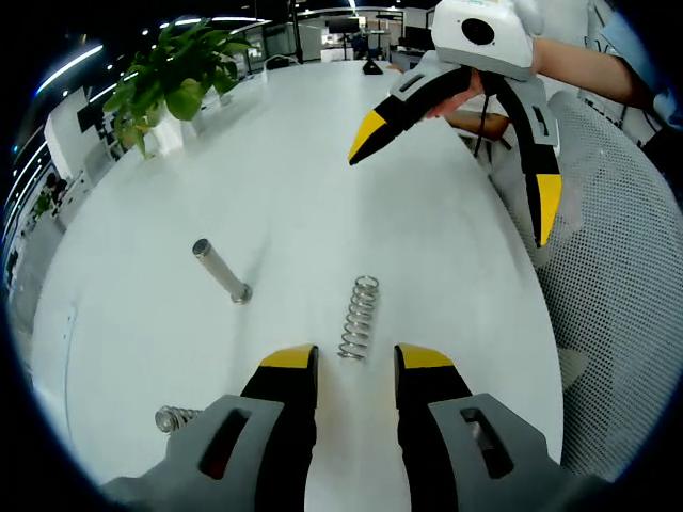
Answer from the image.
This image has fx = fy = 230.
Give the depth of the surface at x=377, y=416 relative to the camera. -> roughly 10.1 cm
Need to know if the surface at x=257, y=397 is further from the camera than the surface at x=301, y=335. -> nope
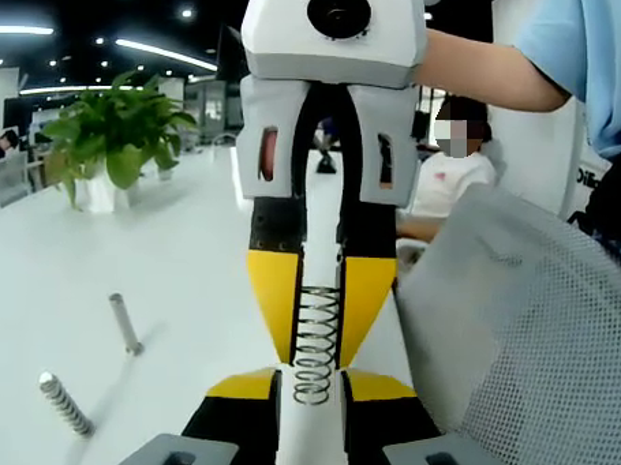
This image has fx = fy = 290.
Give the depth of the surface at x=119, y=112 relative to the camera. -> roughly 42.6 cm
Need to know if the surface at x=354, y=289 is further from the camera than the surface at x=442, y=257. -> nope
